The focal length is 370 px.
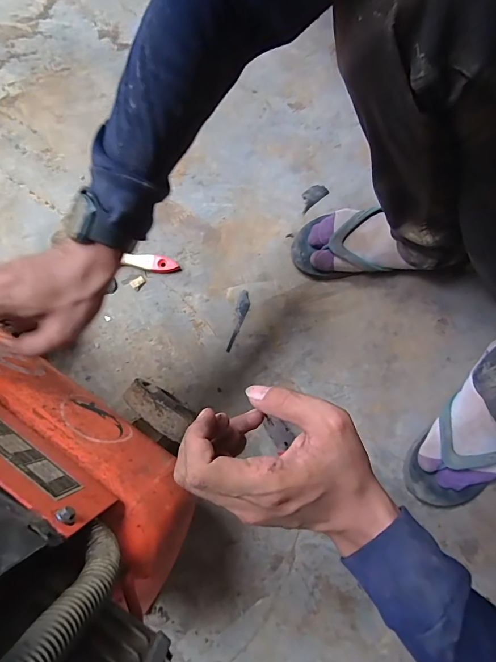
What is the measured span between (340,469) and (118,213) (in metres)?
0.247

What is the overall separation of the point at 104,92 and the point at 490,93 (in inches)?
26.30

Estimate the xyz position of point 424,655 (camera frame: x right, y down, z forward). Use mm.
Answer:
(99, 182, 208)

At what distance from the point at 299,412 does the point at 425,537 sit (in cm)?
10.7

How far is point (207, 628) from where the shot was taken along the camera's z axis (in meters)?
0.502

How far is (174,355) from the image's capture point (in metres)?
0.577

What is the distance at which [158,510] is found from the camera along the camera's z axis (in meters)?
0.318

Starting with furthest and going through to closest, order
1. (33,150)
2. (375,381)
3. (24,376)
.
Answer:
(33,150)
(375,381)
(24,376)

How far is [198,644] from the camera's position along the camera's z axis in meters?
0.500

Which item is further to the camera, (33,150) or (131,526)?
(33,150)

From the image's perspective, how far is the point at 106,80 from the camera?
26.83 inches

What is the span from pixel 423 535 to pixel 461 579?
0.028 meters

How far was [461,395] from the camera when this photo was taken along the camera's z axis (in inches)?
20.97

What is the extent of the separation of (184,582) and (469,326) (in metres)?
0.571

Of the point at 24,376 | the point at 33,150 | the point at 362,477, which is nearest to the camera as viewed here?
the point at 362,477

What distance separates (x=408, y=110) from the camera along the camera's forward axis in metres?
0.263

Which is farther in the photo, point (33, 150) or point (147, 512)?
point (33, 150)

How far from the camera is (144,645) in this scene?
20.9cm

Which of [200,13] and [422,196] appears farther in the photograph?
[422,196]

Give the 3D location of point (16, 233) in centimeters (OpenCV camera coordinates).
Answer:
(-38.5, -16.3, 61.8)

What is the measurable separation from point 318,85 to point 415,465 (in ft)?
2.170

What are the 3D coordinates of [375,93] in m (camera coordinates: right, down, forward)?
(0.092, -0.171, 0.268)

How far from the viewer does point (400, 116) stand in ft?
0.895
